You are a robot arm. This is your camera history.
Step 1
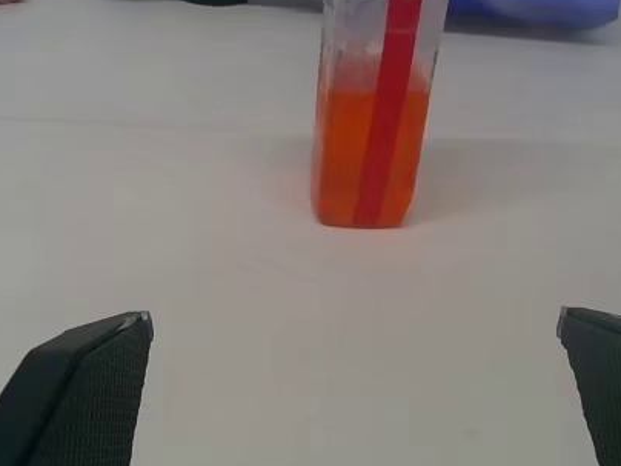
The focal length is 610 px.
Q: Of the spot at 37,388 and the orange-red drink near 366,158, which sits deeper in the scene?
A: orange-red drink near 366,158
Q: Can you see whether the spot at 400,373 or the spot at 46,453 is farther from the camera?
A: spot at 400,373
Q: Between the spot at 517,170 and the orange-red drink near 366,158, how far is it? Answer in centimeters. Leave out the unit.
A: 11.2
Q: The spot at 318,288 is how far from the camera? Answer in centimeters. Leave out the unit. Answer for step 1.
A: 23.0
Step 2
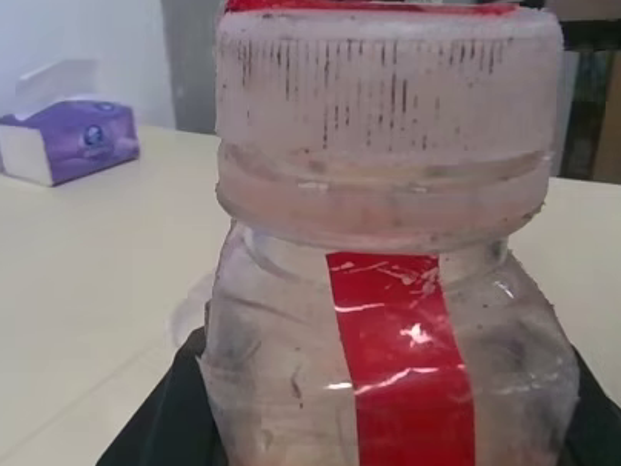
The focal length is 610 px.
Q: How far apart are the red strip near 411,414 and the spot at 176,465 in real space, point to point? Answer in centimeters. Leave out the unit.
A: 2.4
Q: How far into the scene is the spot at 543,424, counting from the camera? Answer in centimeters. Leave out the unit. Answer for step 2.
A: 6.0
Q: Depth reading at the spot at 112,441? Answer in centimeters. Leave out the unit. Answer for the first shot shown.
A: 8.2
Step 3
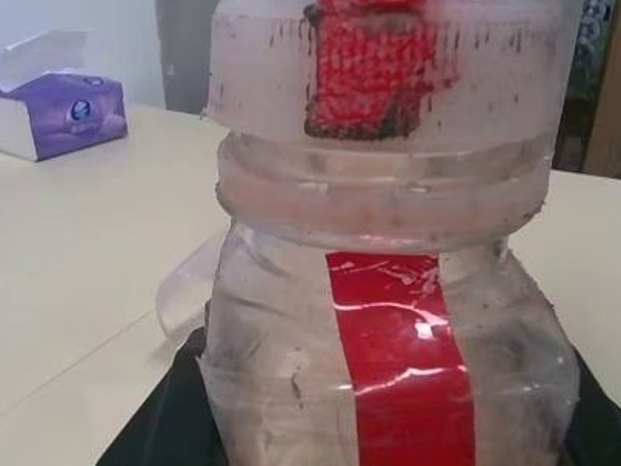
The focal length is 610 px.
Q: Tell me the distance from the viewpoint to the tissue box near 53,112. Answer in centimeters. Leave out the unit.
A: 61.2
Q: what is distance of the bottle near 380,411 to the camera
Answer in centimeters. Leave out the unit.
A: 5.8
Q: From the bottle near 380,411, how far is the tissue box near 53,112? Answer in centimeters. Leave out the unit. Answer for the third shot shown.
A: 62.9
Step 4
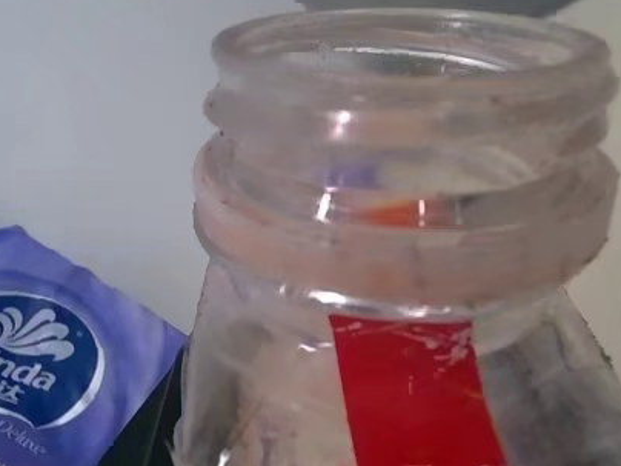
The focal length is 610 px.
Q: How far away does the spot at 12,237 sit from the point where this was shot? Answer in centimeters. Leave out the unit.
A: 46.3
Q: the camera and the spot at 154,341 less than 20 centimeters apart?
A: no
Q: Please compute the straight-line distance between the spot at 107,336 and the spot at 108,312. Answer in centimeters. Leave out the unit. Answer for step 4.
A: 1.8
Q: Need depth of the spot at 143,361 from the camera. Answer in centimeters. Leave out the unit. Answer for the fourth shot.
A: 42.9
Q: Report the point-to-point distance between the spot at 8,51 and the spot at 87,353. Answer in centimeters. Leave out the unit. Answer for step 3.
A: 39.6
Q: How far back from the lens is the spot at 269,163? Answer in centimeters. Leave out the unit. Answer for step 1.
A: 31.0
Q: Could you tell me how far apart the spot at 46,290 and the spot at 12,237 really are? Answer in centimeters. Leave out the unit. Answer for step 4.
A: 5.8
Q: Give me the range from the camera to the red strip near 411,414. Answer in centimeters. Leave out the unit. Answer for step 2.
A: 5.6
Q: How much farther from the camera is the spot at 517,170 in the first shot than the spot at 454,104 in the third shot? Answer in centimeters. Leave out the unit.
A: 26.0
